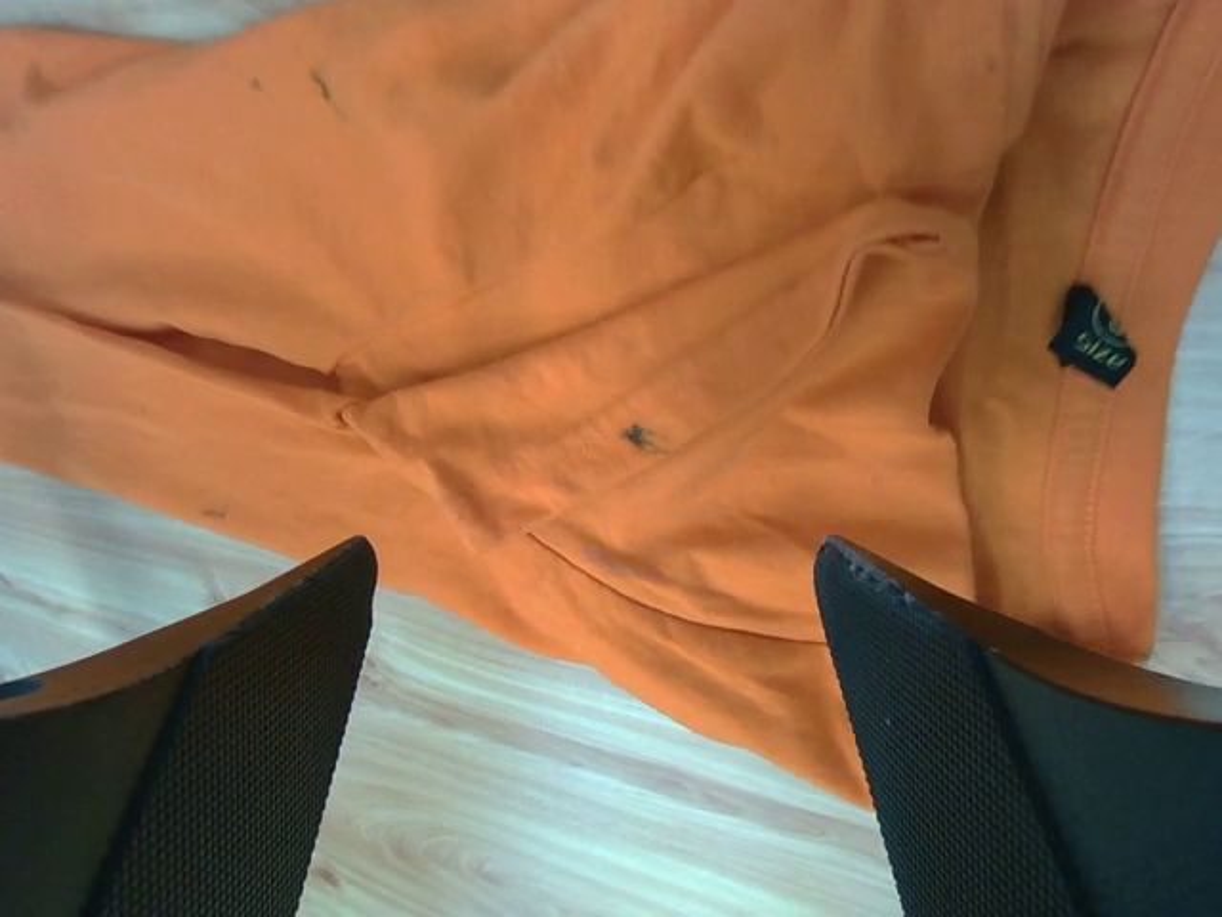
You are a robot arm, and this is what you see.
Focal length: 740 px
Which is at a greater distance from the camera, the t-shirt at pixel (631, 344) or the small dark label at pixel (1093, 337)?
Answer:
t-shirt
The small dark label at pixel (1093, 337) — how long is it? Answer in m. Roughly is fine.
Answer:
0.02
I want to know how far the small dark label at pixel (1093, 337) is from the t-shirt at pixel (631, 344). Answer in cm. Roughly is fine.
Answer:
10
